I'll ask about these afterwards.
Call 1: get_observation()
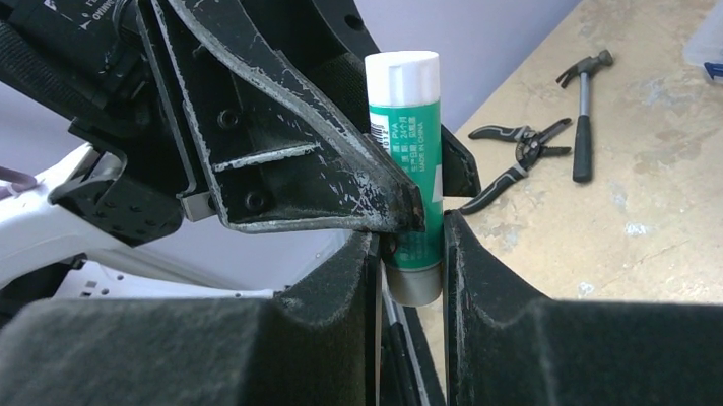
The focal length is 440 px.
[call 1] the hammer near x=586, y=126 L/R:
Right.
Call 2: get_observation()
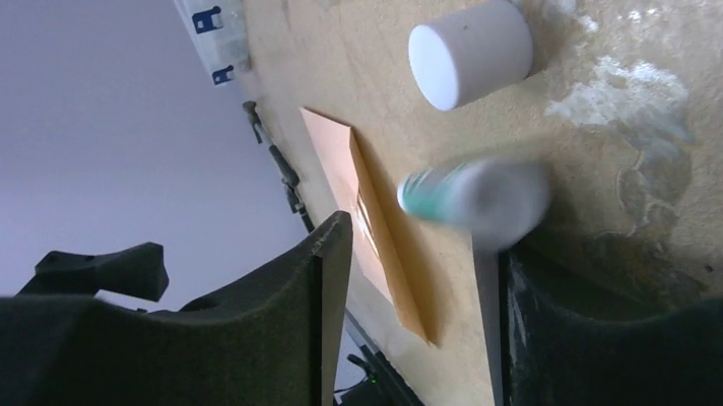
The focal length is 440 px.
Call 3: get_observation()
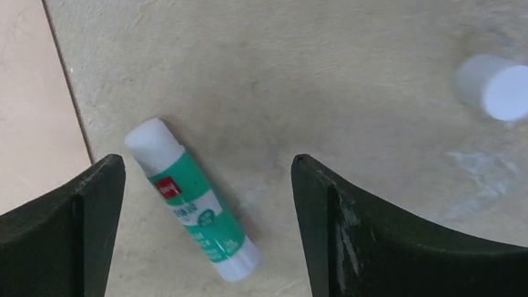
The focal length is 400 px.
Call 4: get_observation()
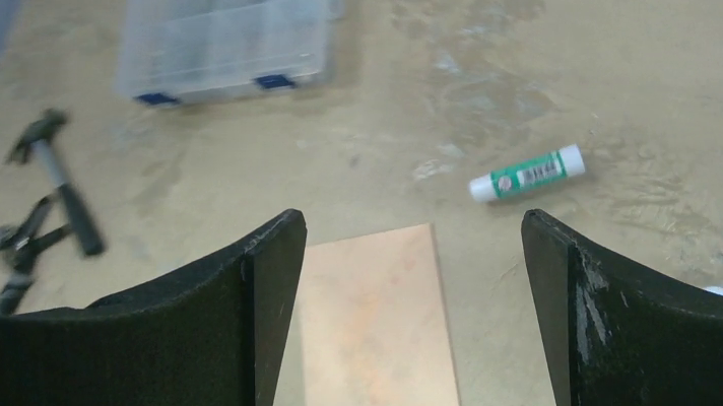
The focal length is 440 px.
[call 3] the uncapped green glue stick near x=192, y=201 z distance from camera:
16 centimeters.
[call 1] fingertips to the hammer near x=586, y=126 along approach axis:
28 centimeters.
